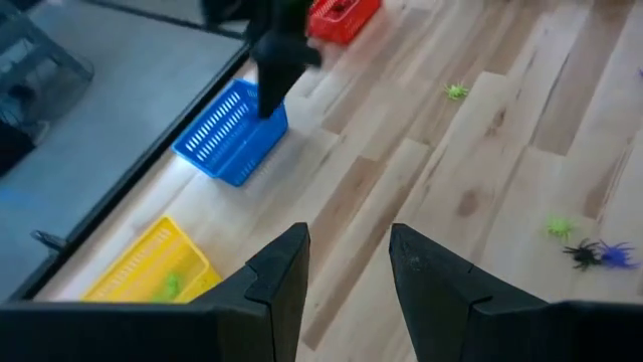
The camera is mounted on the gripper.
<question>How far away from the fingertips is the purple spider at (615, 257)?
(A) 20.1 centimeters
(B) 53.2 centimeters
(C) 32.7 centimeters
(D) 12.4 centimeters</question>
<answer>(C)</answer>
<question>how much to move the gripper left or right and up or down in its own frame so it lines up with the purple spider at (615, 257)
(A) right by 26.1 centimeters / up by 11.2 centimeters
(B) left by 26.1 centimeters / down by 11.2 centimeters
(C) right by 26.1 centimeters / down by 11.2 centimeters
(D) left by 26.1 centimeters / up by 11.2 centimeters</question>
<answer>(C)</answer>
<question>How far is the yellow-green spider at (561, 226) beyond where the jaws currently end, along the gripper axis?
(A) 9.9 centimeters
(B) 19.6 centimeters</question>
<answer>(B)</answer>
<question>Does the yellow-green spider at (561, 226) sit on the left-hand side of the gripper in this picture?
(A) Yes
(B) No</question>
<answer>(B)</answer>
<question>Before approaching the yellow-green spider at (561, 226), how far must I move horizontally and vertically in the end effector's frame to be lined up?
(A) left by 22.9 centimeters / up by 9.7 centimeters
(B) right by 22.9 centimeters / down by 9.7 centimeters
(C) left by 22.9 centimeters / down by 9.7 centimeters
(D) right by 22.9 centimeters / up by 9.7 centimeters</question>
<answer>(B)</answer>
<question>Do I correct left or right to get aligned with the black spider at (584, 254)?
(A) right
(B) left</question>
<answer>(A)</answer>
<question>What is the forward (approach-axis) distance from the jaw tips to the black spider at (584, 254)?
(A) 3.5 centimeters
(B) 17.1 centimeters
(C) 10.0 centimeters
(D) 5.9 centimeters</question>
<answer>(B)</answer>
